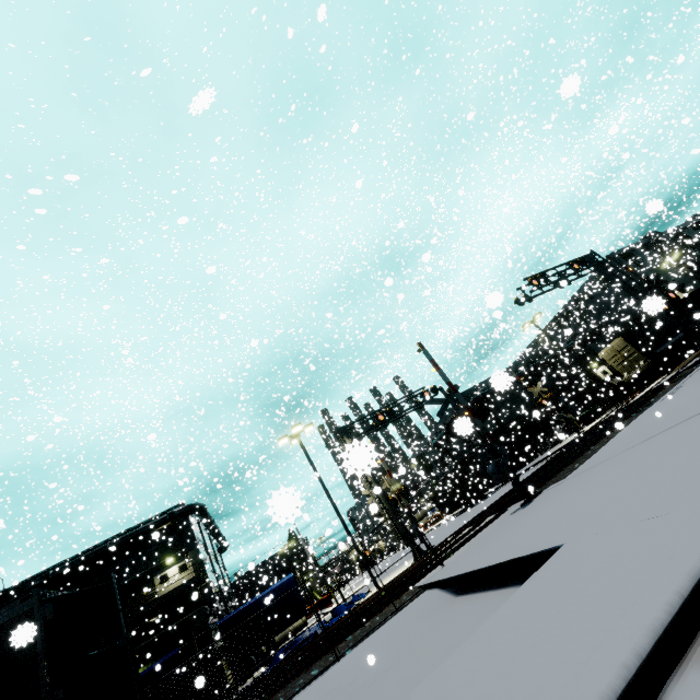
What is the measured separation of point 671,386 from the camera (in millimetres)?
18891

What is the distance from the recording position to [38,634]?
459cm

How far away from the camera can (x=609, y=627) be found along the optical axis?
2836 millimetres

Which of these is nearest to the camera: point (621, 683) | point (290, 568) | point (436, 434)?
point (621, 683)

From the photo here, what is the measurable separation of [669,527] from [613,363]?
3258 centimetres

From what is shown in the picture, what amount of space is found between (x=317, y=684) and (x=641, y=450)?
9.70 metres

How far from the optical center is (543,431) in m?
43.3

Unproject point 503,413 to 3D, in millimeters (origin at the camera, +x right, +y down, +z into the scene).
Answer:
(19319, 8044, 44000)

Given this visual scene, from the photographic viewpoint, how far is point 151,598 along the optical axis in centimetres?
2953

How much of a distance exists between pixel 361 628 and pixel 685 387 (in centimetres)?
1661

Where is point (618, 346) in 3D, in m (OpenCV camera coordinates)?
(22.34, -0.32, 29.12)

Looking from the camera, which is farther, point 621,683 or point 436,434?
point 436,434

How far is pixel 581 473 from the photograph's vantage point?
10.6 metres

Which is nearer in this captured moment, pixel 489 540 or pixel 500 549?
pixel 500 549

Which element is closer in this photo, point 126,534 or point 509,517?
point 509,517

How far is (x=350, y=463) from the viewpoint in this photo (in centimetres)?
113

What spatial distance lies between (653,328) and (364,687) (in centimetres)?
3565

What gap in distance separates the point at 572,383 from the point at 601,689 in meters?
52.6

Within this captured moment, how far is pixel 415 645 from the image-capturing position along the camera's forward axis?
7.72m

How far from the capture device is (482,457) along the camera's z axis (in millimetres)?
46438

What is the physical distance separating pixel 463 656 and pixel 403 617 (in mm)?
6587

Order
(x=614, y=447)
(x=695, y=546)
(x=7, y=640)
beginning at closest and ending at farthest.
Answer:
(x=695, y=546)
(x=7, y=640)
(x=614, y=447)

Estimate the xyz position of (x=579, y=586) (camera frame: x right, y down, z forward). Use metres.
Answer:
(2.51, 2.60, 3.84)
